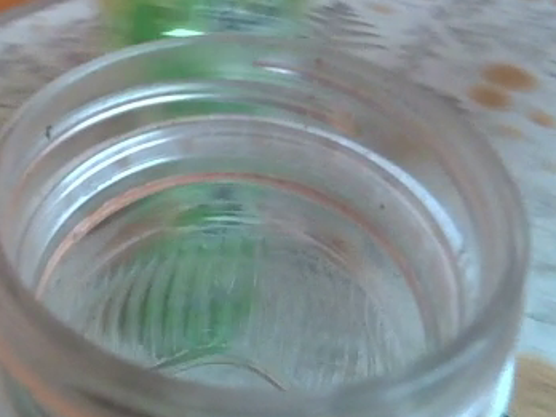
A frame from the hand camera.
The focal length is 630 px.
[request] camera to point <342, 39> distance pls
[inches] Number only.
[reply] 20.4
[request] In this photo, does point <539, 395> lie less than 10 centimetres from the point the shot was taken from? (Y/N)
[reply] N
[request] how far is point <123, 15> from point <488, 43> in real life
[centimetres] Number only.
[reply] 43.9
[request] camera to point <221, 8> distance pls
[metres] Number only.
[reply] 0.166
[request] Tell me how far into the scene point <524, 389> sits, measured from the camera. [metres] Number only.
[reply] 0.293
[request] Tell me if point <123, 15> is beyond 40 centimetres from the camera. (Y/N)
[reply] N
